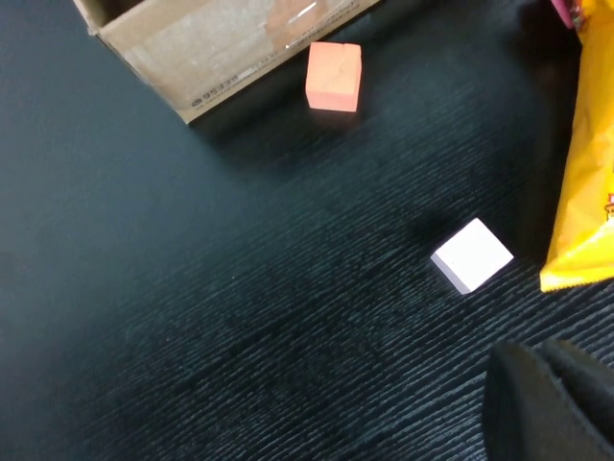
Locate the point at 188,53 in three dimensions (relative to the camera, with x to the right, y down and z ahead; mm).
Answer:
(-71, -115, 361)

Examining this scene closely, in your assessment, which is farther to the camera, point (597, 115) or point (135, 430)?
point (135, 430)

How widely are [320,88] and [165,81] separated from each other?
110mm

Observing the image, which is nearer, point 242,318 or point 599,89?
point 599,89

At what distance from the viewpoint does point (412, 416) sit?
402 mm

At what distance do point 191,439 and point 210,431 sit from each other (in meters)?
0.015

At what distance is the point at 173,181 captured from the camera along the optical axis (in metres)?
0.455

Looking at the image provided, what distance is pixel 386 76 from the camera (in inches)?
17.62

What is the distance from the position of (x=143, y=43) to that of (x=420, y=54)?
0.218m

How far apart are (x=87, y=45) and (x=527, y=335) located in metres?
0.411

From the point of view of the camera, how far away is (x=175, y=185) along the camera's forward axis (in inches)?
17.86

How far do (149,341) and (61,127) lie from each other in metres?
0.190

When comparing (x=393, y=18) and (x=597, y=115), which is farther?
(x=393, y=18)

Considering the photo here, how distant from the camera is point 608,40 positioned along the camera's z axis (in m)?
0.378

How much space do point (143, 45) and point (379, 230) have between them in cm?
20.4

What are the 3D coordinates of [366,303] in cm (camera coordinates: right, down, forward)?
(4.5, 4.7, 41.9)

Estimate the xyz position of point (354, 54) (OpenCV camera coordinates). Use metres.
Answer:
(0.036, -0.132, 0.416)

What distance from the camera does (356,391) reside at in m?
0.410

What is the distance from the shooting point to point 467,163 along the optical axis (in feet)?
1.402

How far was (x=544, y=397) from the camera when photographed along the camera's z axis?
0.088m

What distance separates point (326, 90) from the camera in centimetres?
41.6
